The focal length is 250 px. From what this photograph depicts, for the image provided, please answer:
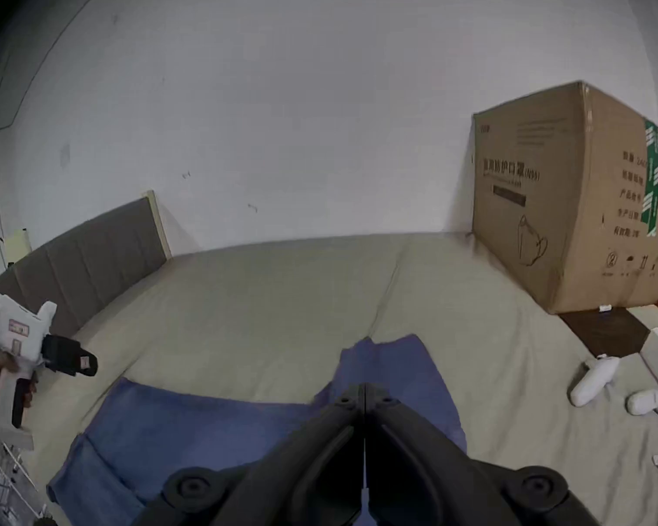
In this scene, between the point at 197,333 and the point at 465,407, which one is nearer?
the point at 465,407

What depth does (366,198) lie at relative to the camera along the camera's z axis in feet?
3.12

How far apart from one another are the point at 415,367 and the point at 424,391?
0.158 feet

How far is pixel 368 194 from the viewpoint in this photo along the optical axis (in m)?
0.94

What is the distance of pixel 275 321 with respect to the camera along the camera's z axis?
19.99 inches

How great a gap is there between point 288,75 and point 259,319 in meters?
0.90

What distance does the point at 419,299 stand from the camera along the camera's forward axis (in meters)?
0.51

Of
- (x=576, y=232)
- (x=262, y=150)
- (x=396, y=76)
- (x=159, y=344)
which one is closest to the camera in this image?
(x=576, y=232)

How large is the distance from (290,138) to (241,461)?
3.266 feet

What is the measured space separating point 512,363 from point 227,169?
116.4 cm

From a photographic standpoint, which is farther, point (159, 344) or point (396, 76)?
point (396, 76)

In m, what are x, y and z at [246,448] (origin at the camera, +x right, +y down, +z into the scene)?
(-0.112, 0.227, 0.242)

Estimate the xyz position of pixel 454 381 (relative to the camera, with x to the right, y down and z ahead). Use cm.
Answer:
(17.9, 17.2, 29.7)

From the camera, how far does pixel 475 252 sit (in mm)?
713

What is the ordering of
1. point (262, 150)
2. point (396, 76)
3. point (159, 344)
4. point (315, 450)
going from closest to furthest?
point (315, 450), point (159, 344), point (396, 76), point (262, 150)

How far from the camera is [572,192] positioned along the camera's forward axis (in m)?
0.30

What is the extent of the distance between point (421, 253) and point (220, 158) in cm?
91.7

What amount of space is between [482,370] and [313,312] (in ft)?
1.14

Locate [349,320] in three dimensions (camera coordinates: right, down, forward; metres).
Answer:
(0.040, 0.113, 0.479)

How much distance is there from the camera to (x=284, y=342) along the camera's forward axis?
441 mm

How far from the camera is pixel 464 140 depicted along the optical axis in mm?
782

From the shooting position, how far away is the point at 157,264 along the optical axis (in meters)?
1.10

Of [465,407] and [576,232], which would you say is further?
[576,232]
